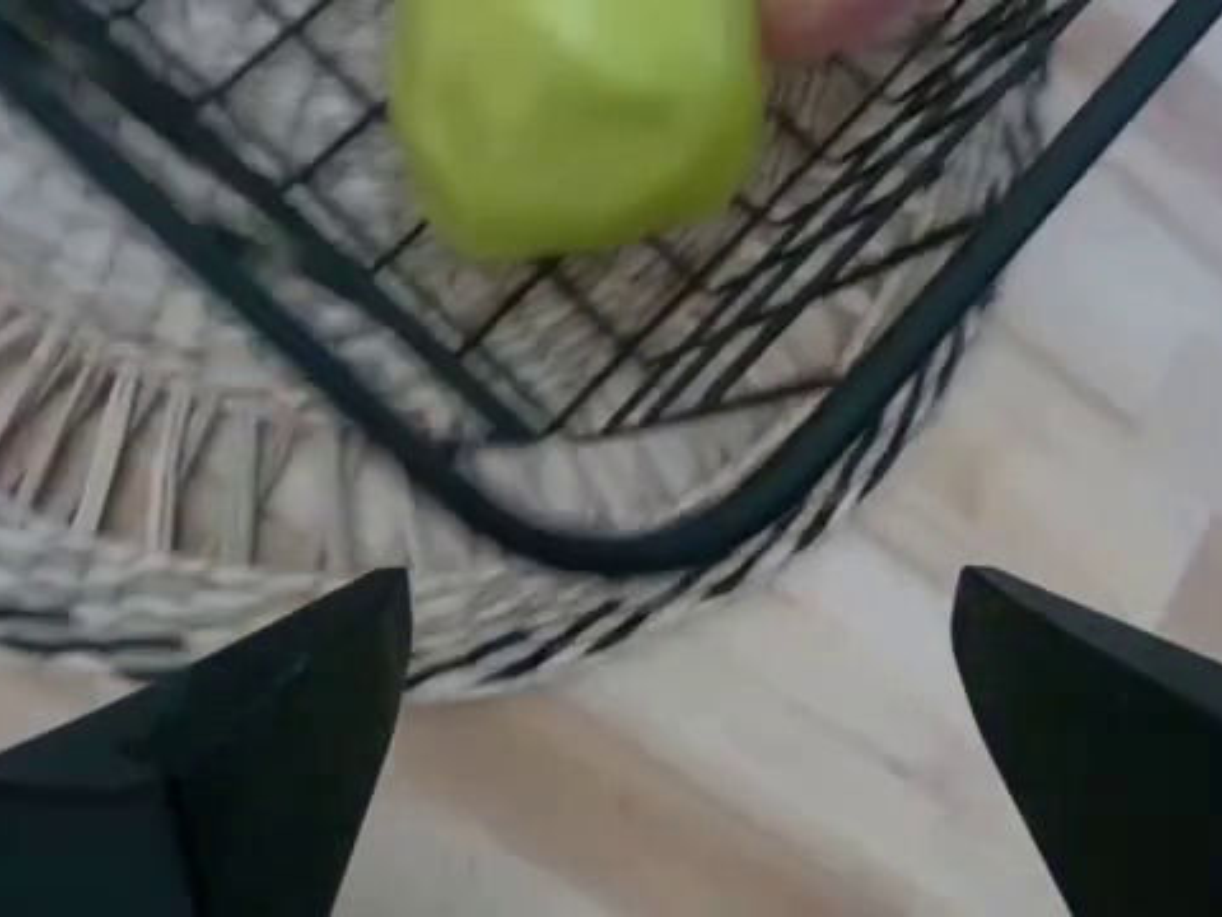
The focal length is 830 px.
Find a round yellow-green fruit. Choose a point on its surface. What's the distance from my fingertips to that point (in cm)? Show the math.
Where the fingertips would meet: pixel (684, 602), depth ≈ 10.9 cm
Round yellow-green fruit: pixel (574, 103), depth ≈ 15.4 cm
Forward = object depth − fingertip depth = 15.4 − 10.9 = 4.5 cm
Right of the fingertips ≈ -1.6 cm
Down from the fingertips ≈ -8.5 cm
Straight-line distance = √(forward² + right² + down²) = √(4.5² + (-1.6)² + (-8.5)²) = 9.7 cm
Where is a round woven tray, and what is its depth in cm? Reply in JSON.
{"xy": [64, 457], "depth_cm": 18.6}
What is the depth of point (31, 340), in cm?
18.9
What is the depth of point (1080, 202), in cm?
23.0
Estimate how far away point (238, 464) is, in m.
0.191
